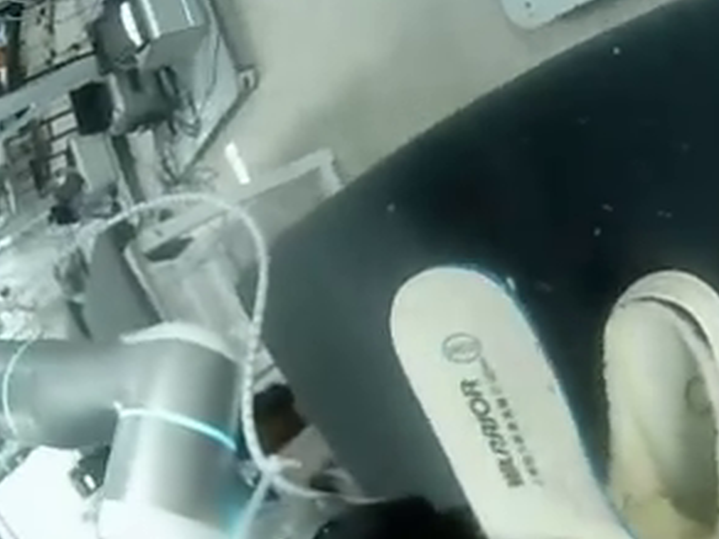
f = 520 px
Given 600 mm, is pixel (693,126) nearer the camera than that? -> yes
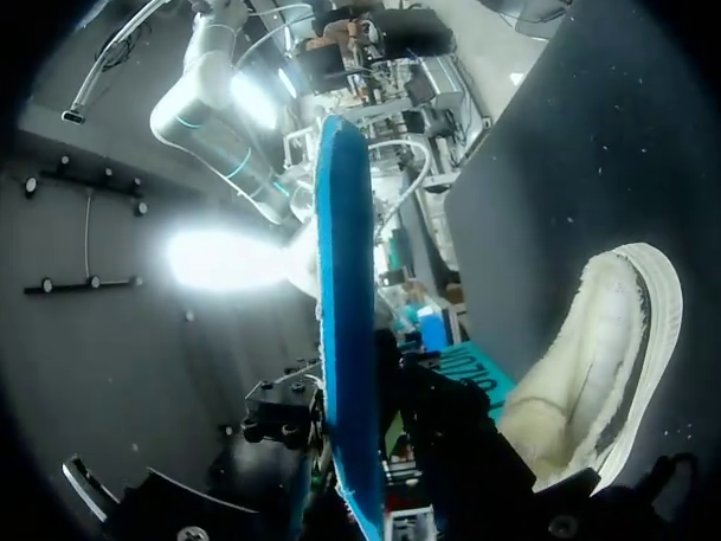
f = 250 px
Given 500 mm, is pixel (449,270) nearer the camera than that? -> no
